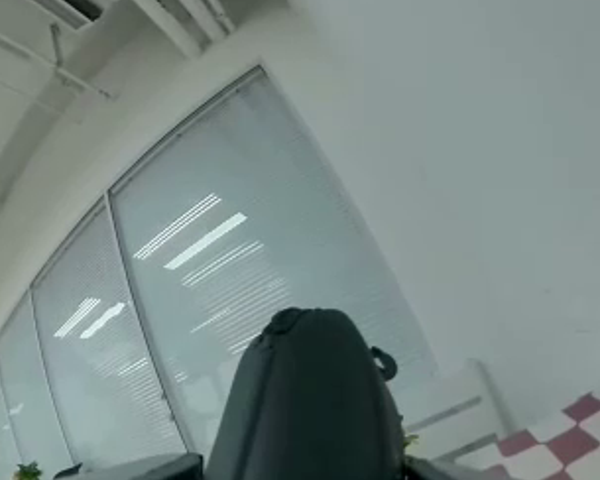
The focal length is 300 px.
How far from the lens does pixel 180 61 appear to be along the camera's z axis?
5.405 feet

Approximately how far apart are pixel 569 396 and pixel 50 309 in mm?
2696

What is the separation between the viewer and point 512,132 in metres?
0.91

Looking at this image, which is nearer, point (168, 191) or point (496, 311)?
point (496, 311)

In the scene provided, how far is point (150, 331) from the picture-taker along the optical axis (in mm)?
1259

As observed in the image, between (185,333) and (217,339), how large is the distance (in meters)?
0.17

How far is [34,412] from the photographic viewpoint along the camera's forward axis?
1.53 metres

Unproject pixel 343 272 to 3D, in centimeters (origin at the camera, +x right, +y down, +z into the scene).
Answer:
(15.0, 10.9, 102.0)

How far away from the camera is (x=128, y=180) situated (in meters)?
1.57

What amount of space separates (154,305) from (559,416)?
4.817 ft

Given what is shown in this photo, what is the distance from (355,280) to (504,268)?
47.9 cm

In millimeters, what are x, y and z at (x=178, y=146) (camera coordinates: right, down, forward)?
(-608, -490, 1481)

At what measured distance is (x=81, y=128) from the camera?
189.2 centimetres

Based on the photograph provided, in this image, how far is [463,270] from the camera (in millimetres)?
862

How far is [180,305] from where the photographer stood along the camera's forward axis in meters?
1.23

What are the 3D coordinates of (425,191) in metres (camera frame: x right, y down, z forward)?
(0.414, -0.172, 0.970)

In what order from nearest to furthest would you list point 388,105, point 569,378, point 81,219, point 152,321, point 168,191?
point 569,378 < point 388,105 < point 152,321 < point 168,191 < point 81,219

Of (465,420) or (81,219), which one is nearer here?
(465,420)

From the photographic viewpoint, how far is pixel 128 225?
1479mm

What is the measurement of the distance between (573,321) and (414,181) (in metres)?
0.68

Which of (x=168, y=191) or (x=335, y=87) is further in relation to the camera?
(x=168, y=191)

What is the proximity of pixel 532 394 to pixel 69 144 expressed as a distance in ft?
9.59

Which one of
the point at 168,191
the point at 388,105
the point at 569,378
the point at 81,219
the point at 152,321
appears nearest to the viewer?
the point at 569,378
